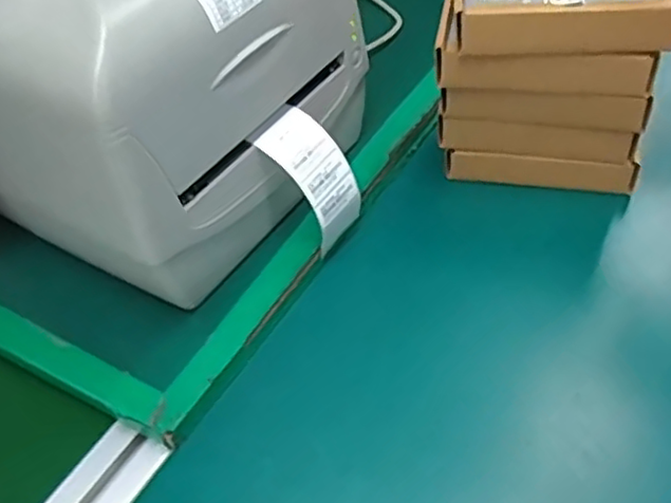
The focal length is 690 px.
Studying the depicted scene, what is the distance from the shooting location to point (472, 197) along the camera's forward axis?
0.491m

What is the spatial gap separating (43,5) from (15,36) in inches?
0.79

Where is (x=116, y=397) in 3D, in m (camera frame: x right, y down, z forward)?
(-0.119, 0.080, 0.383)

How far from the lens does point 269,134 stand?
410 millimetres

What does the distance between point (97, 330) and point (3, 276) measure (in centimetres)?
9.9

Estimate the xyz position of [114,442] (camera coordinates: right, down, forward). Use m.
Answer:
(-0.124, 0.107, 0.395)

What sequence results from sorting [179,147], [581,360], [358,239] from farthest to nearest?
[581,360]
[358,239]
[179,147]

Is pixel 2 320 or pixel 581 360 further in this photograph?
pixel 581 360

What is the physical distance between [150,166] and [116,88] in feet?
0.134

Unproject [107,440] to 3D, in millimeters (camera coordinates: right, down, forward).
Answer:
(-128, 106, 396)

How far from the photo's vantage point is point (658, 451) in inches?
21.57

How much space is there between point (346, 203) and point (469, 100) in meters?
0.105

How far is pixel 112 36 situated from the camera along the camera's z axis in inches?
12.40

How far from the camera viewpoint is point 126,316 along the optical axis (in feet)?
1.419

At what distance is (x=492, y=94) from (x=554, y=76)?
40 mm

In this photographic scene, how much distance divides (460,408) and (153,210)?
0.350 metres

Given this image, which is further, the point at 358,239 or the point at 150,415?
the point at 358,239

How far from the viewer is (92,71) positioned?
31.2cm

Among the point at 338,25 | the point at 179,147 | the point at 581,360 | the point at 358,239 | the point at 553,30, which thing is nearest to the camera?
the point at 179,147

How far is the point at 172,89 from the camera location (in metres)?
0.339

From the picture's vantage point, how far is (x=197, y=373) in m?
0.390

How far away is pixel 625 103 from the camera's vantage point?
1.360ft

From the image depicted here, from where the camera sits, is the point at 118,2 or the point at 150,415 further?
the point at 150,415
